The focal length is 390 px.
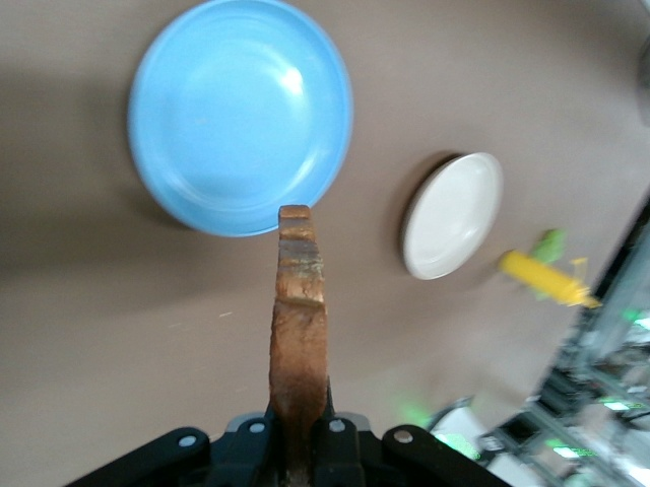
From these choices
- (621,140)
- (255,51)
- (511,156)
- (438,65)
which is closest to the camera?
(255,51)

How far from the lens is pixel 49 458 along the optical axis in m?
0.39

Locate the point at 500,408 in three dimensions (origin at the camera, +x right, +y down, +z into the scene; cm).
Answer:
(59.0, 55.3, 134.3)

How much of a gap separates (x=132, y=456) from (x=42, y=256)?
0.27 meters

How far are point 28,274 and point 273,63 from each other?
0.26m

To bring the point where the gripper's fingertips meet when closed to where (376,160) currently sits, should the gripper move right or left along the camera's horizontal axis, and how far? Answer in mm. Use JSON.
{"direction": "right", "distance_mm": 68}

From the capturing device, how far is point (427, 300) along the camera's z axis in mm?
700

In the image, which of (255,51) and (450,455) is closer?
(450,455)

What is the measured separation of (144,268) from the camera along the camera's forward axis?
0.36m

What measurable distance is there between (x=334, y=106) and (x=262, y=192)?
111 millimetres

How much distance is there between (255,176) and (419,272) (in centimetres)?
32.5

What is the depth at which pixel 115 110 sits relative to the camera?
0.961 ft

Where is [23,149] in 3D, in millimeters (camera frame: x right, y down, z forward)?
(-212, -68, 271)

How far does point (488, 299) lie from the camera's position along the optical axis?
0.86 meters

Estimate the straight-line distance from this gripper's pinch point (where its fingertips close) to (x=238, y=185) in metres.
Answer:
0.25

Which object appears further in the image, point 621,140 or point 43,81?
point 621,140

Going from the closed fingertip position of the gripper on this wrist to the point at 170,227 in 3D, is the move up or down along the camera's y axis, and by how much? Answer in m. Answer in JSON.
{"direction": "up", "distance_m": 0.080}

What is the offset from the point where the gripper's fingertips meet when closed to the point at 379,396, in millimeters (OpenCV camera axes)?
(108, 223, 588)

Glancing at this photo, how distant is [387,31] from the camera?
405 mm

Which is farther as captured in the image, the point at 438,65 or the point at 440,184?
the point at 440,184

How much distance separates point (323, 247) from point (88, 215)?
0.26 meters

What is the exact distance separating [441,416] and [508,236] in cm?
52.0

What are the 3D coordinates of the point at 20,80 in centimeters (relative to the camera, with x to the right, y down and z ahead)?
(-20.1, -10.9, 25.5)

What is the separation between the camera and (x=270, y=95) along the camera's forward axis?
353 millimetres

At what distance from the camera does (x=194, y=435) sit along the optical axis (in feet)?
0.37

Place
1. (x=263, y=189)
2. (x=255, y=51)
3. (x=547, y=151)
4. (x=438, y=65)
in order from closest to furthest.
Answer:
(x=255, y=51)
(x=263, y=189)
(x=438, y=65)
(x=547, y=151)

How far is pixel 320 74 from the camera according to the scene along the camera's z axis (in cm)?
36.6
